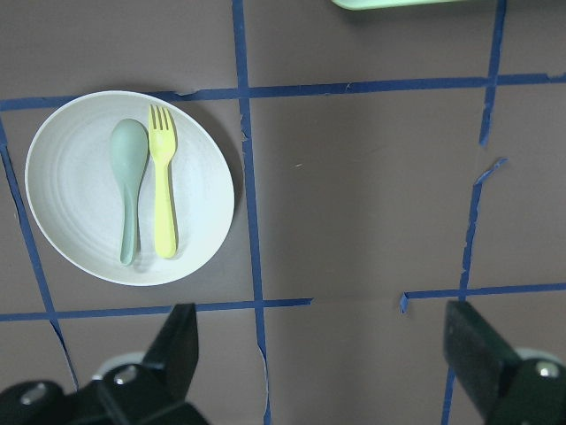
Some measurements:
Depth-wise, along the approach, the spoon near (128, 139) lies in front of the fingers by 25 centimetres.
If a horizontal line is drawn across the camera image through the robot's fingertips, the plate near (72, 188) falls above it.
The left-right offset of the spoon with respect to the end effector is 17 centimetres to the left.
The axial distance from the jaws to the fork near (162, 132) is 25 centimetres.
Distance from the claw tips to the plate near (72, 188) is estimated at 36 centimetres.
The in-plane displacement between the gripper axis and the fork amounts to 14 centimetres to the left and 6 centimetres up.
